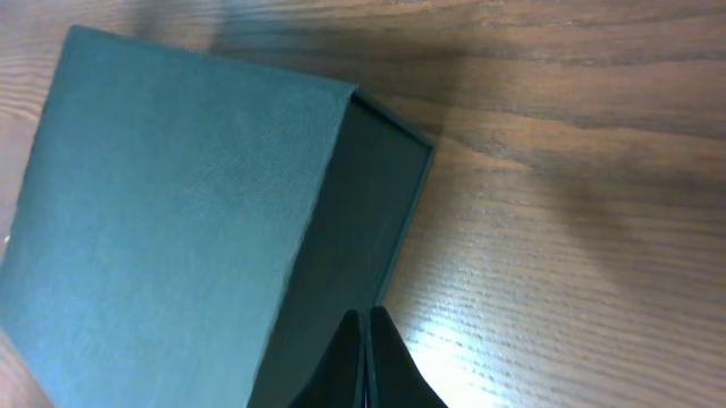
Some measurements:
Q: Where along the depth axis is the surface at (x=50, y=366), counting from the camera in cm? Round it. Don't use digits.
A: eighteen centimetres
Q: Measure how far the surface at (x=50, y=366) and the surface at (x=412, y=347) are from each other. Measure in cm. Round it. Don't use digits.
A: eighteen centimetres
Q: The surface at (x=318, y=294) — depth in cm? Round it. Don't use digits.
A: thirteen centimetres
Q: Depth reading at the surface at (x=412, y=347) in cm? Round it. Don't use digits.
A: eighteen centimetres
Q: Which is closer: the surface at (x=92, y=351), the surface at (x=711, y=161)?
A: the surface at (x=711, y=161)
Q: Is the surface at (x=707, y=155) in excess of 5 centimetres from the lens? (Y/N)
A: Y
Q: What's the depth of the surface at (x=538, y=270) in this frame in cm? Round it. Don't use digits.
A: fifteen centimetres
